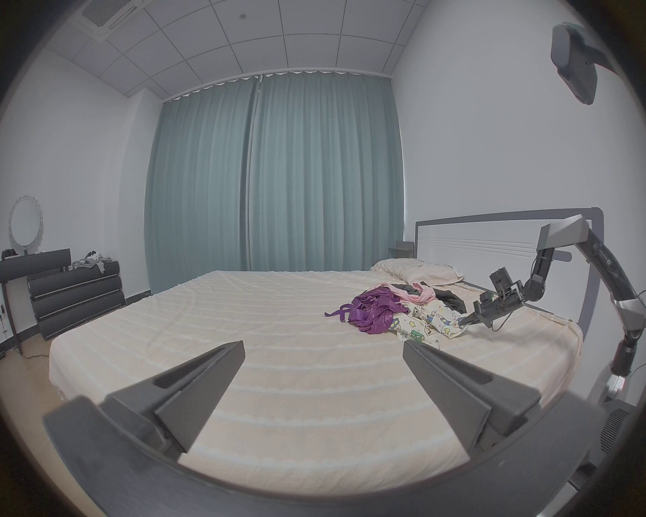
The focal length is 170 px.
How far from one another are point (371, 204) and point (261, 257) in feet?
4.31

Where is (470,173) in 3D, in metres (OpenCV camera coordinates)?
(0.974, -0.556, 0.859)

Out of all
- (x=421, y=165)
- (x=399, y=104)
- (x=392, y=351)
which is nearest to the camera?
(x=392, y=351)

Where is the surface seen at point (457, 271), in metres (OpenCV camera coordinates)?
(0.921, 0.090, 1.005)

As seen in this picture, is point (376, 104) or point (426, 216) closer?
point (426, 216)

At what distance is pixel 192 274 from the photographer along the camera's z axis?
5.821ft

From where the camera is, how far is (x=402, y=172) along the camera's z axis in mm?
1787

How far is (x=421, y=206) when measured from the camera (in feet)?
4.89

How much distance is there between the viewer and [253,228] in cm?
176.0

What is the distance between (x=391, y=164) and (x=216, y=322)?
213.8 cm

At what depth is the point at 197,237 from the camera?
5.679ft

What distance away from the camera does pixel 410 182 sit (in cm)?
165.7

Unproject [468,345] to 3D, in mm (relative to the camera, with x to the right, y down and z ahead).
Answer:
(436, 258, 388)

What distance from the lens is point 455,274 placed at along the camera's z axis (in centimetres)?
99.2

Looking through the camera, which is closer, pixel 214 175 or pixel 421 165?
pixel 421 165

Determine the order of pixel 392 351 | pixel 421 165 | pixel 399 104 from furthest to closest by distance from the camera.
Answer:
pixel 399 104 → pixel 421 165 → pixel 392 351

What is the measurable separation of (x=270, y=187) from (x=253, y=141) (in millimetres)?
605

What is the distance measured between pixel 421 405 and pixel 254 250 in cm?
182.8

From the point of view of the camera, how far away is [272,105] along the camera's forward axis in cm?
160.3

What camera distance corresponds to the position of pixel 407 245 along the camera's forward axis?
1.75 metres

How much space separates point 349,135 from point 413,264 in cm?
153.4

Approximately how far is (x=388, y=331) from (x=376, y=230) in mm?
1524

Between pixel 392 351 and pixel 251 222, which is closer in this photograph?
pixel 392 351
